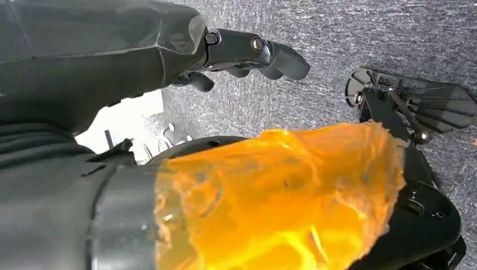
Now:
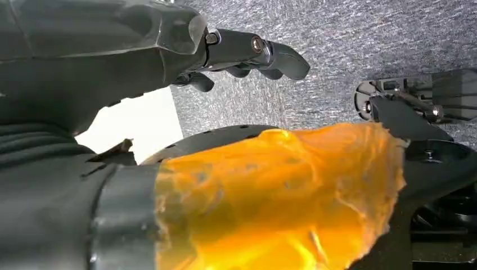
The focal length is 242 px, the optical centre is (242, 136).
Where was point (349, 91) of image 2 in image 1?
[344, 73]
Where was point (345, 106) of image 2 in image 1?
[335, 87]
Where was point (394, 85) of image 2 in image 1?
[389, 83]
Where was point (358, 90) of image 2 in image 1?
[353, 75]
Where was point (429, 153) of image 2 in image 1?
[414, 192]
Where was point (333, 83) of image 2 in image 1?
[330, 60]
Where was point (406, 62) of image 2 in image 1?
[408, 61]
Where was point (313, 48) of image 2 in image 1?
[321, 15]
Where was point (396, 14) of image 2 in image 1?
[419, 6]
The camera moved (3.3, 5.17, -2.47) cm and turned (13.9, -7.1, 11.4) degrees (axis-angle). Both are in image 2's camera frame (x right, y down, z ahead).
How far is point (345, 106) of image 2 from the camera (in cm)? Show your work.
Match in image 1: (335, 87)
Lens distortion: small
With the camera's turn undone = (335, 87) rotated by (-13.9, 7.1, -11.4) degrees = (362, 124)
Disparity in y = 124 - 106 = 18 px
Pixels from centre = 124 - 136 = -12 px
Depth = (focal length · move down - pixels from centre · move ahead) / disparity = (242 · 5.17 - (-12) · (-2.47)) / 18 = (1251.14 - 29.64) / 18 = 1221.5 / 18 = 67.9 cm
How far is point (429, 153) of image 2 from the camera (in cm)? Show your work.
Match in image 1: (414, 192)
Lens distortion: small
With the camera's turn undone = (414, 192) rotated by (-13.9, 7.1, -11.4) degrees = (496, 222)
Disparity in y = 222 - 153 = 69 px
Pixels from centre = 222 - 136 = 86 px
Depth = (focal length · move down - pixels from centre · move ahead) / disparity = (242 · 5.17 - 86 · (-2.47)) / 69 = (1251.14 - (-212.42)) / 69 = 1463.56 / 69 = 21.2 cm
